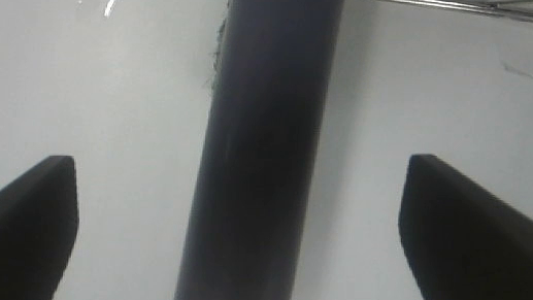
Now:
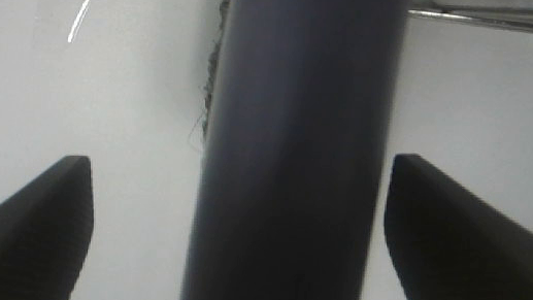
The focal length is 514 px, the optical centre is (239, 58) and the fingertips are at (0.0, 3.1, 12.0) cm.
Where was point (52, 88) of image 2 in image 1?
[90, 55]
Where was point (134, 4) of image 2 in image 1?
out of view
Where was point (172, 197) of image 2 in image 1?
[185, 146]
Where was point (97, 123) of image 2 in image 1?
[125, 85]
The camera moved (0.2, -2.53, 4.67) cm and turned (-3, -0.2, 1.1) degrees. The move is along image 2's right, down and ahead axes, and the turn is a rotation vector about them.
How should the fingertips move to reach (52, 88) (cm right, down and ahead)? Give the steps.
Match in image 1: (90, 55)
Lens distortion: small
Without the rotation = (90, 55) rotated by (3, 0.2, -1.1) degrees = (91, 31)
Shift in y = 31 - 88 = -57 px
Pixels from centre = 31 - 58 = -27 px
Depth = (focal length * move down - pixels from centre * move ahead) / shift = (514 * (-2.53) - (-27) * 4.67) / (-57) = (-1300.42 - (-126.09)) / (-57) = -1174.33 / (-57) = 20.6 cm
Right of the camera = (x - centre x) * depth / focal length = (52 - 239) * 20.6 / 514 = -7.5 cm
Down from the camera = (y - centre y) * depth / focal length = (88 - 58) * 20.6 / 514 = 1.2 cm
Offset = (right, down, depth) - fingertips = (-7.5, 1.2, 20.6) - (0.0, 3.1, 12.0) = (-7.5, -1.9, 8.6) cm
Between the fingers? no
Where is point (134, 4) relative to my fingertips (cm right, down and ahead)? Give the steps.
Match in image 1: out of view, so can't triangulate
Depth ~ 19.4 cm
Right of the camera = (x - centre x) * depth / focal length = (134 - 239) * 19.4 / 514 = -4.0 cm
Down from the camera = (y - centre y) * depth / focal length = (4 - 58) * 19.4 / 514 = -2.0 cm
Offset = (right, down, depth) - fingertips = (-4.0, -2.0, 19.4) - (0.0, 3.1, 12.0) = (-4.0, -5.1, 7.4) cm
Between the fingers? no
